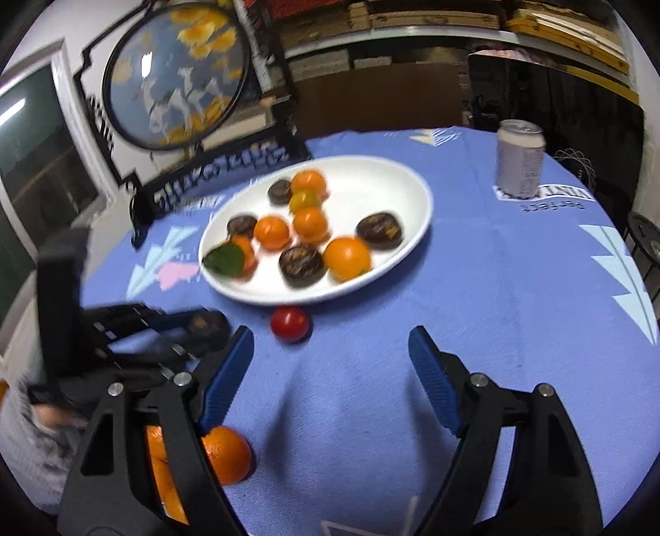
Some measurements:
> Quick check: width of the red cherry tomato seen at (290,323)? Roughly is fine.
3 centimetres.
> which is deeper the green leaf seen at (225,260) or the red cherry tomato seen at (290,323)
The green leaf.
> Which has the larger distance to the camera, the pale drink can seen at (520,158) or the orange tangerine seen at (227,453)?
The pale drink can.
